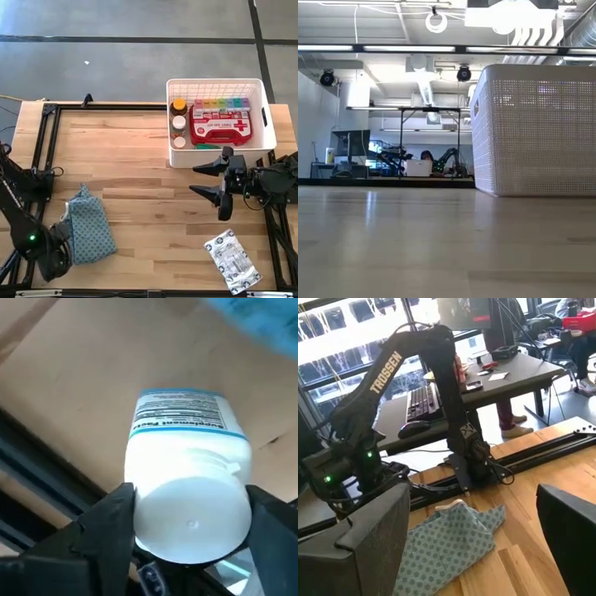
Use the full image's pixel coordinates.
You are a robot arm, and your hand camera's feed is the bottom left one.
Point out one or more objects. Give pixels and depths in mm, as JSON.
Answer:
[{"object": "white pill bottle", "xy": [187, 479], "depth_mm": 89}]

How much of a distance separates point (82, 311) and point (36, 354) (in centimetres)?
3.3

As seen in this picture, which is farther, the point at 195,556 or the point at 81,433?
the point at 81,433

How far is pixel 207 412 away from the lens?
0.390 feet

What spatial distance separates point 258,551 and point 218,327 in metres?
0.102

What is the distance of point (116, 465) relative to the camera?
0.186 m

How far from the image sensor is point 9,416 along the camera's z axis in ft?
0.558

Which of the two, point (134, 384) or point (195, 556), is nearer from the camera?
point (195, 556)

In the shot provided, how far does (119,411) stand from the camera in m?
0.166

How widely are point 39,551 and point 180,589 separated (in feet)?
0.568

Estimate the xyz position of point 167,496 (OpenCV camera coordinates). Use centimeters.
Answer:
(0.6, 1.5, 9.1)

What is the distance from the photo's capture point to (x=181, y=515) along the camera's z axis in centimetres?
9.2

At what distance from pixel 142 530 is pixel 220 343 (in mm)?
99

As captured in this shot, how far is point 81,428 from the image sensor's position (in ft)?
0.570

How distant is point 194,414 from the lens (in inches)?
4.58

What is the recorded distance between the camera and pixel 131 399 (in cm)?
16.2

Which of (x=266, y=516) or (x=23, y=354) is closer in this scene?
(x=266, y=516)

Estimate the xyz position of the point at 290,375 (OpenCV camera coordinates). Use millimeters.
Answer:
(73, -37, 149)
